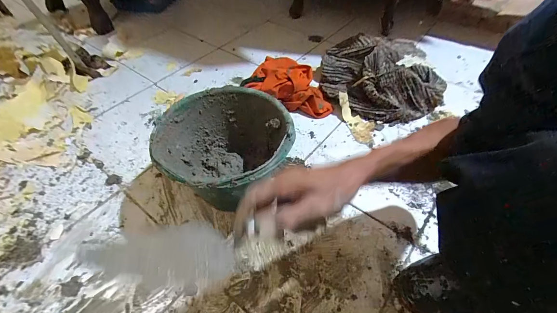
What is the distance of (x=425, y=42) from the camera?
108.1 cm

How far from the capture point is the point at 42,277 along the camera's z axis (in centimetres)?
54.1

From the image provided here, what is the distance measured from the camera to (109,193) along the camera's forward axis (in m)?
0.666

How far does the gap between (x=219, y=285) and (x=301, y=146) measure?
0.479 metres

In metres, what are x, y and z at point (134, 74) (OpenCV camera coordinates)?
(-0.514, -0.291, 0.984)

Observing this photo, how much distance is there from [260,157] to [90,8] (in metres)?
1.108

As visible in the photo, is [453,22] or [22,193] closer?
[22,193]

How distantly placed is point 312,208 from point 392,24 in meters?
1.155

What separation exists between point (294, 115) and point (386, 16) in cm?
73.8

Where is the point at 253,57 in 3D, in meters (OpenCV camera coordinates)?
(-0.098, -0.383, 1.068)

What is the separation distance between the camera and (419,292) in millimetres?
465

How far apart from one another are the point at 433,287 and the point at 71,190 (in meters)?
0.804

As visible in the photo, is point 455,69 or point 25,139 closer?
point 25,139

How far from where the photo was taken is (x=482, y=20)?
1.070 meters

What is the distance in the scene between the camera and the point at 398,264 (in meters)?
0.530

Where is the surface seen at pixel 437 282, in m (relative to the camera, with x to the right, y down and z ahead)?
(0.268, 0.213, 0.465)

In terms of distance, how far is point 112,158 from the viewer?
0.735 m

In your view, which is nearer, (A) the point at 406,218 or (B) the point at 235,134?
(A) the point at 406,218

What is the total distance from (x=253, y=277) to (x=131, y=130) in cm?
56.0

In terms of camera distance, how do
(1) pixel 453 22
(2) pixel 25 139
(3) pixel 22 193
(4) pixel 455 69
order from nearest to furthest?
1. (3) pixel 22 193
2. (2) pixel 25 139
3. (4) pixel 455 69
4. (1) pixel 453 22

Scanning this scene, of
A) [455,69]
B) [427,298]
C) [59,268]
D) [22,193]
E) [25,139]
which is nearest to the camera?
[427,298]

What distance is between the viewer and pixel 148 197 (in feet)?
2.144

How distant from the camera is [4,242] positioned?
1.913 ft
